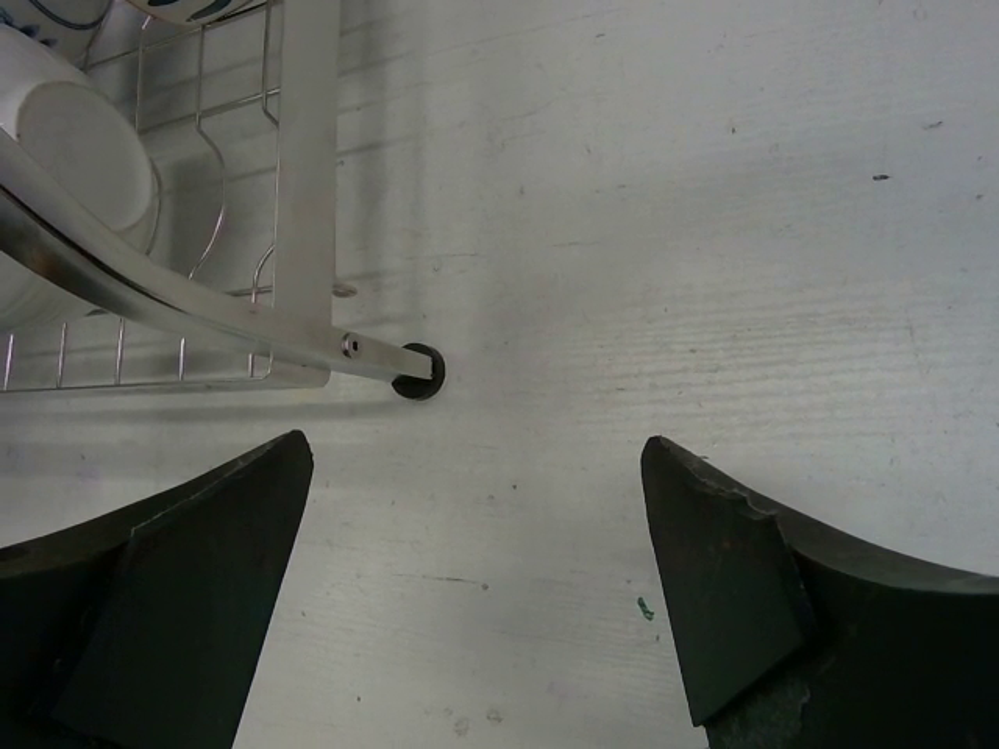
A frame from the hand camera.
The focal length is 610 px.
### Tell me how far into the scene the white bowl near (71, 156) sits, measured from the camera. In centimetres, please. Tell me briefly.
About 21.3 centimetres.

### how far ahead along the gripper direction is the rack post near (305, 188)
In centimetres, please. Tell me briefly.
Approximately 10.0 centimetres.

### Relative to my gripper, is the rack post near (305, 188) on the left or the right? Tell me briefly.
The rack post near (305, 188)? left.

### Estimate the left/right move needed to align the gripper with the white bowl near (71, 156). In centimetres, please. Tell me briefly.
Roughly 14.6 centimetres left for the white bowl near (71, 156).

